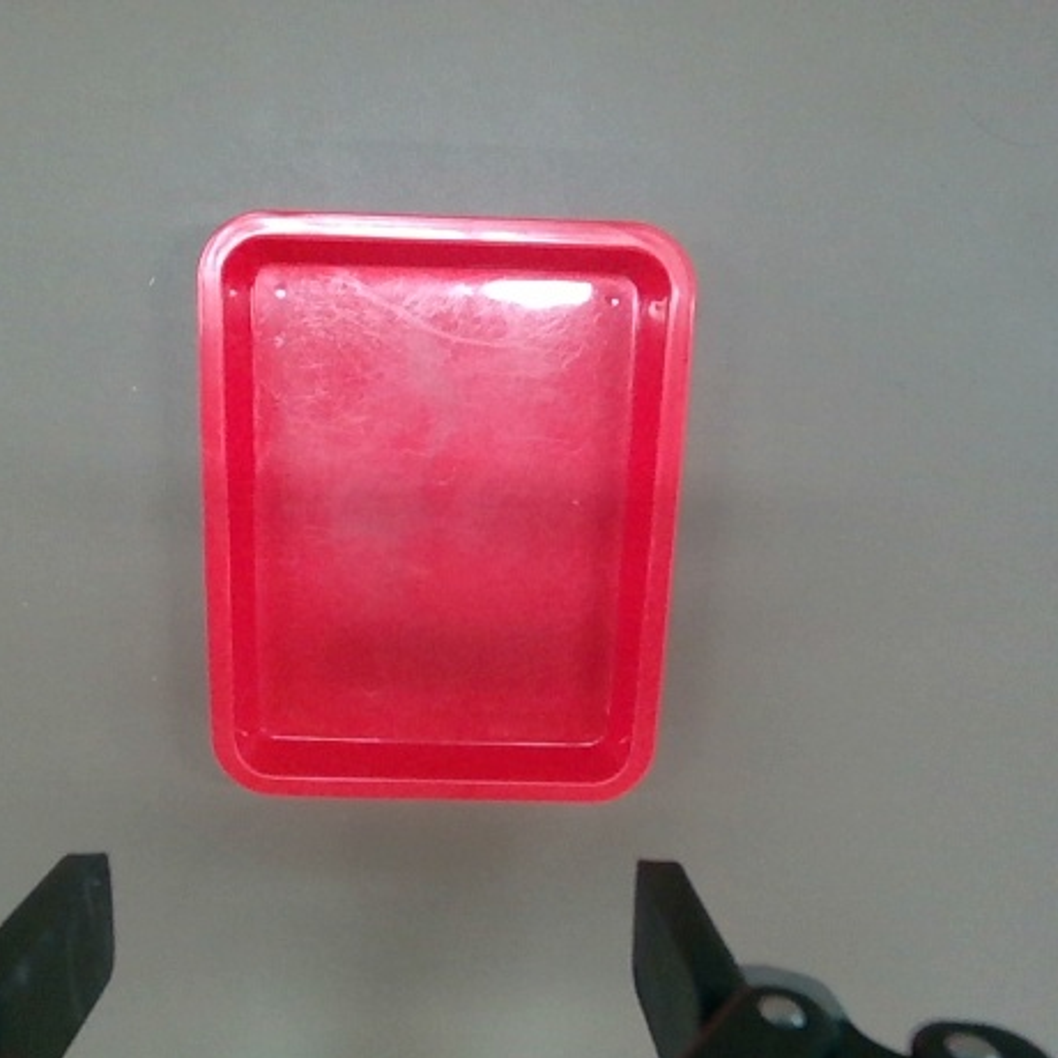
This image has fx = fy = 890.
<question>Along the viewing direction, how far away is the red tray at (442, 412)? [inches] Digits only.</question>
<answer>20.2</answer>
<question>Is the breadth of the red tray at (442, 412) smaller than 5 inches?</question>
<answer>No</answer>
